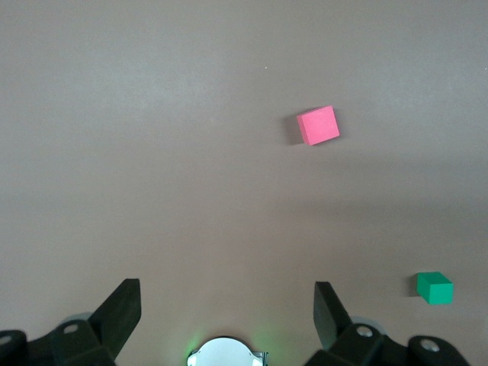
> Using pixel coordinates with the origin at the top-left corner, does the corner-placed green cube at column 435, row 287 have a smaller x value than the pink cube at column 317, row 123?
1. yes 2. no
2
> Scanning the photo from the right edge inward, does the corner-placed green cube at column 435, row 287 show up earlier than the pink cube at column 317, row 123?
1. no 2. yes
2
